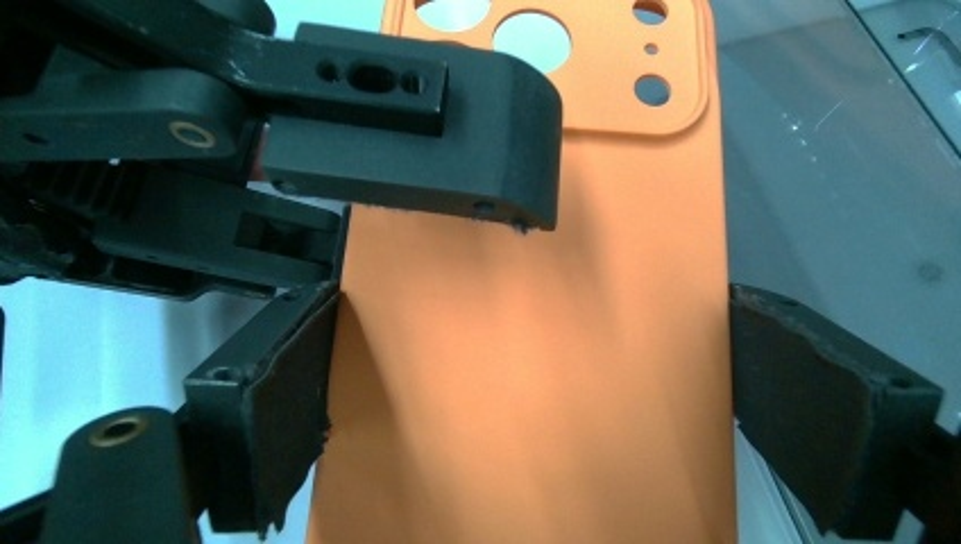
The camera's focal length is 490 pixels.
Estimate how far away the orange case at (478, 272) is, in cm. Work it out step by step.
Actual size ~ 6.4 cm
Edge pixels: (345, 272), (724, 272)
Apparent size = 724 - 345 = 379 px
Distance = focal length * actual size / apparent size = 490 * 6.4 / 379 = 8.3 cm
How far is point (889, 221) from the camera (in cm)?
17.5
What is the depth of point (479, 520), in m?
0.08
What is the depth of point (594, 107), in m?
0.09
